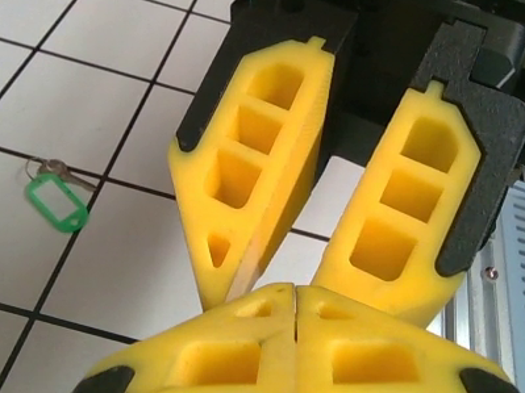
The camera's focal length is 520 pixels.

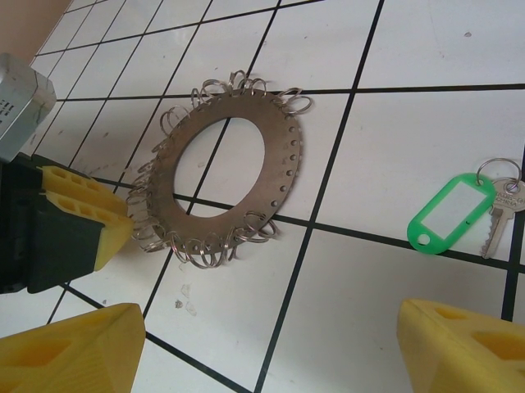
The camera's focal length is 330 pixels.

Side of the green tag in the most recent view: right.
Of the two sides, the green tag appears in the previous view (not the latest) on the left.
